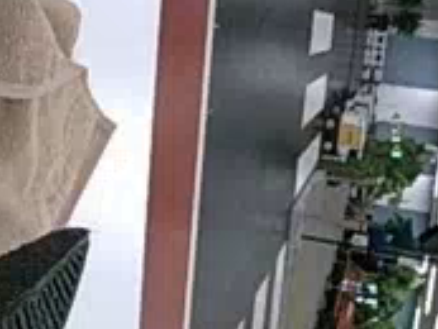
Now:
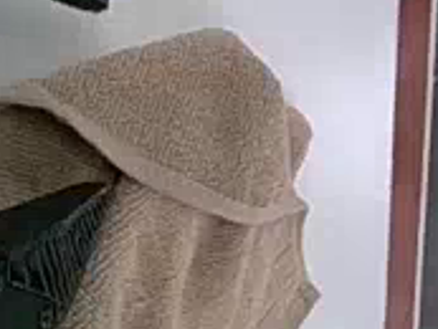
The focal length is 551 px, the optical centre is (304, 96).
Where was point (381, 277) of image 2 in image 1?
[136, 295]
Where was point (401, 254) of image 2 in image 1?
[171, 284]
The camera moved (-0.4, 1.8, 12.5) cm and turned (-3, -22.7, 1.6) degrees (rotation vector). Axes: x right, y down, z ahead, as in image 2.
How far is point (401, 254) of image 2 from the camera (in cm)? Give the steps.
Match in image 1: (171, 284)
Lens distortion: small
Without the rotation = (171, 284) rotated by (3, 22.7, -1.6) degrees = (398, 250)
Disparity in y = 250 - 254 = -4 px, too small to triangulate
Depth by eye: about 305.8 cm
